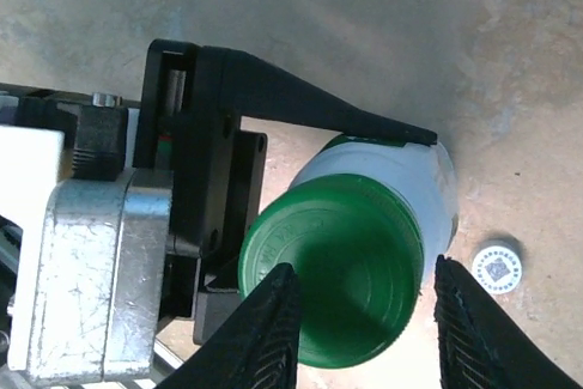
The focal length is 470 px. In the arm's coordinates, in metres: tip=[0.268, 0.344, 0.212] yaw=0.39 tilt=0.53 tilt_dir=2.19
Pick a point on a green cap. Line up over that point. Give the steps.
Green cap: at (346, 233)
Where the gripper would land: (369, 284)
Error right in the image ≈ -0.005 m
Error up in the image ≈ 0.011 m
Image right, in the arm's axes = (cos(yaw), sin(yaw)) = (cos(0.39), sin(0.39)) = (0.925, 0.380)
Image up, in the arm's axes = (-sin(yaw), cos(yaw)) = (-0.380, 0.925)
Move = error right * image right + error up * image up = -0.005 * (0.925, 0.380) + 0.011 * (-0.380, 0.925) = (-0.009, 0.008) m
Target = tip + move = (0.268, 0.344) + (-0.009, 0.008) = (0.259, 0.352) m
Distance to move = sqrt((-0.009)^2 + 0.008^2) = 0.012 m
Lined up already (within 0.02 m)? 0.012 < 0.02, so yes
